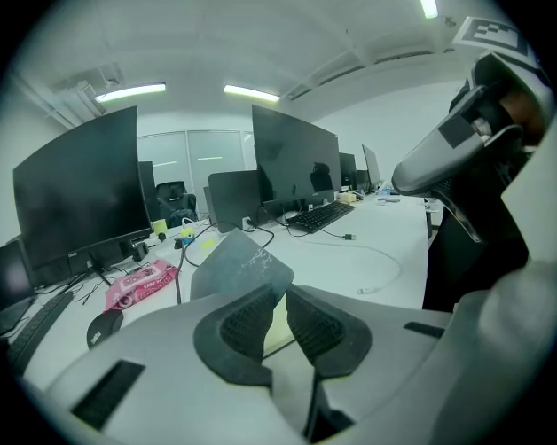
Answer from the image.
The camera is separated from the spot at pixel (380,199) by 86.0 cm.
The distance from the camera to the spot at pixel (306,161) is 59.0 cm.
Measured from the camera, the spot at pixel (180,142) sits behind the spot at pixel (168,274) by 196.0 cm.
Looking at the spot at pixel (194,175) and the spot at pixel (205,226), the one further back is the spot at pixel (194,175).
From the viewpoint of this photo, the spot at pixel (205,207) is 275.2 cm away.
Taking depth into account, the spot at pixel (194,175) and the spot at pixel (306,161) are 281.8 cm apart.
